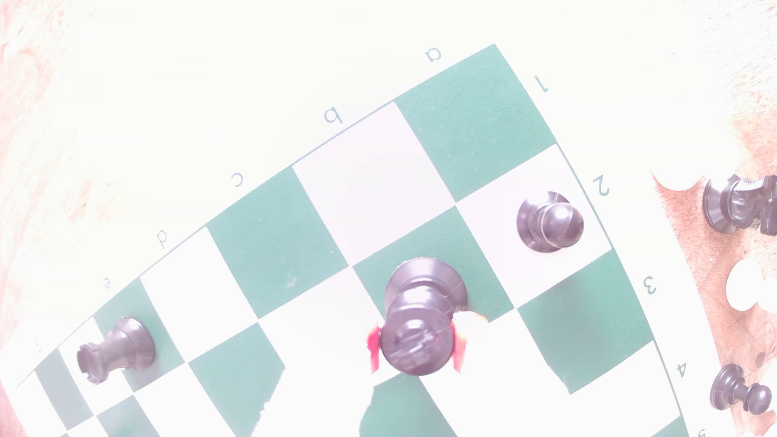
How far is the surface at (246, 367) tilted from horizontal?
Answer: around 0 deg
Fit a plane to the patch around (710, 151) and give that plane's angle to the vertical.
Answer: around 88 deg
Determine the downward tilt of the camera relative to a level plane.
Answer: around 83 deg
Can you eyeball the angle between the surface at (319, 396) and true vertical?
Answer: around 90 deg
